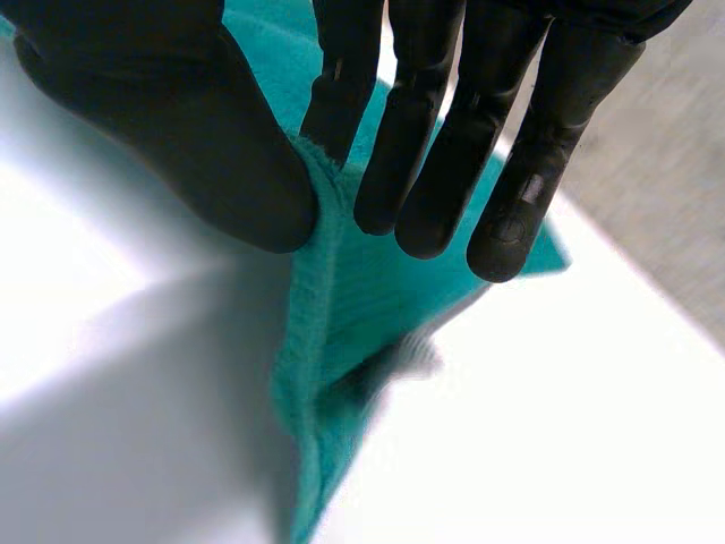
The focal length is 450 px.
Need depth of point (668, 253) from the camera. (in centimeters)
59.0 cm

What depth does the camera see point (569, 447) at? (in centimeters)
28.7 cm

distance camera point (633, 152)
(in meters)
0.580 m

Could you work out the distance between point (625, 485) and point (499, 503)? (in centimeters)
12.1 cm

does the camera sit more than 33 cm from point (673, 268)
Yes

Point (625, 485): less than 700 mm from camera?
Yes

